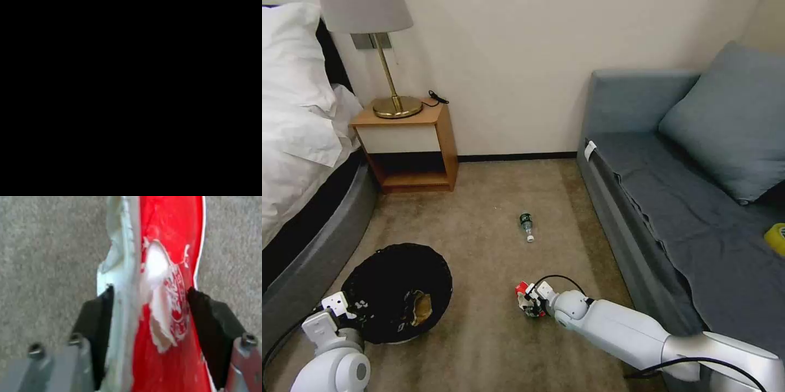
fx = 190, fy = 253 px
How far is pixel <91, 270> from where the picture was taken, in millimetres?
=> 149 millimetres
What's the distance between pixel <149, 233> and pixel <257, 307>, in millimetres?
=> 115 millimetres
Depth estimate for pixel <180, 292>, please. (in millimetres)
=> 126 millimetres
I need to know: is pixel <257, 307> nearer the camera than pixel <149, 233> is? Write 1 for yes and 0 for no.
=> 0
